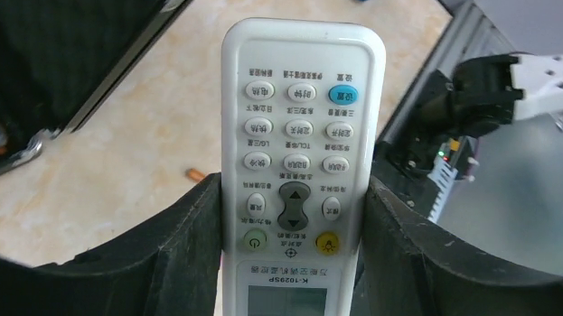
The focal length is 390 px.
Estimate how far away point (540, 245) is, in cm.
63.1
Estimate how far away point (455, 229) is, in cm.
55.6
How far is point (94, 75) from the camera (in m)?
0.286
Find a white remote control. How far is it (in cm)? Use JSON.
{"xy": [302, 72], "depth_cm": 11.4}
